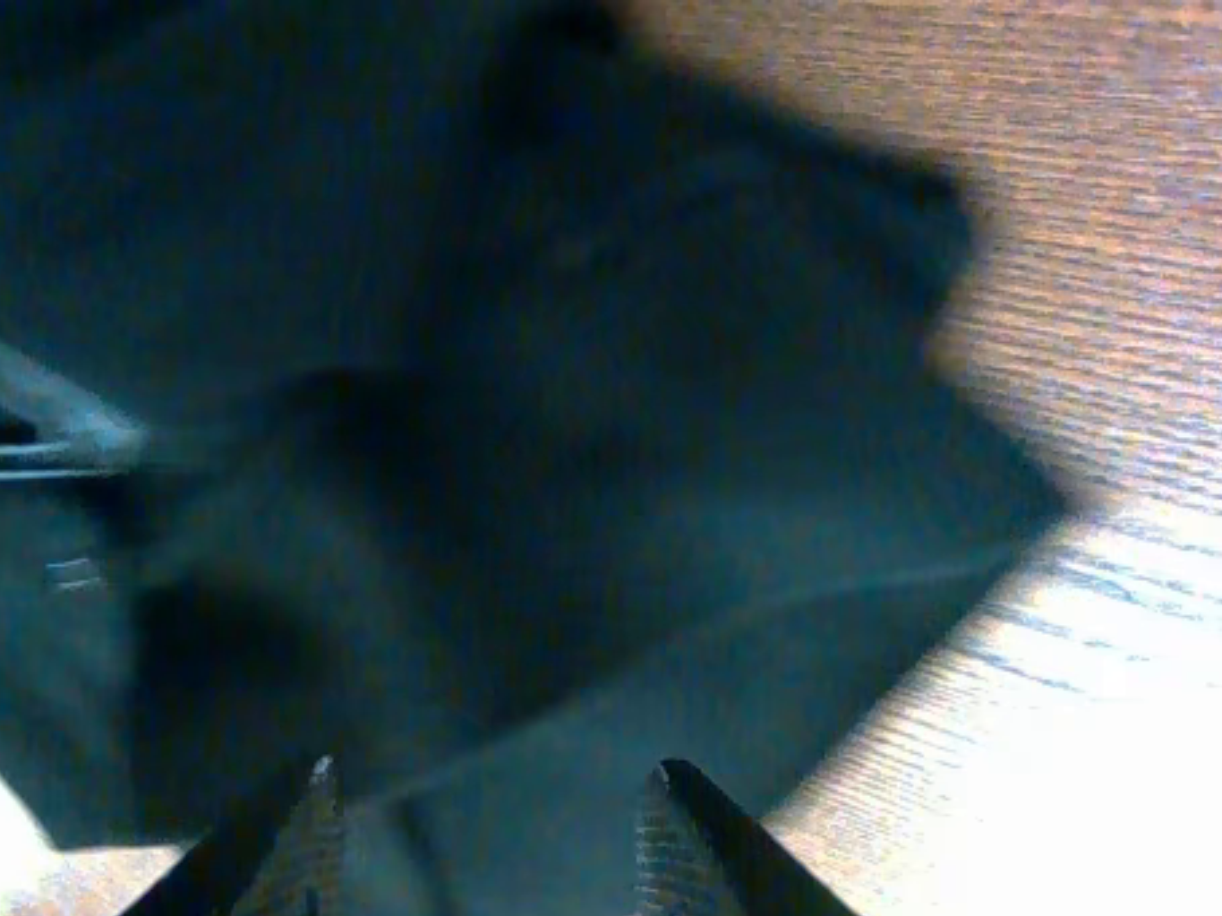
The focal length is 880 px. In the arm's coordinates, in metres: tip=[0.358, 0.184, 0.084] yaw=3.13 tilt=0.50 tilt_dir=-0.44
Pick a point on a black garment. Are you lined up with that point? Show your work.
Black garment: pixel (568, 509)
Going straight down, the gripper lands at: (688, 565)
Offset right in the picture ~ -0.025 m
Offset up in the picture ~ 0.009 m
Picture right, in the arm's axes = (cos(yaw), sin(yaw)) = (cos(3.13), sin(3.13)) = (-1.000, 0.012)
Picture up, in the arm's axes = (-sin(yaw), cos(yaw)) = (-0.012, -1.000)
Move = offset right * picture right + offset up * picture up = -0.025 * (-1.000, 0.012) + 0.009 * (-0.012, -1.000) = (0.025, -0.009) m
New position = tip + move = (0.358, 0.184) + (0.025, -0.009) = (0.383, 0.175) m
Length of the move = sqrt(0.025**2 + (-0.009)**2) = 0.027 m
Lined up (within 0.02 m)? 0.027 >= 0.02, so no
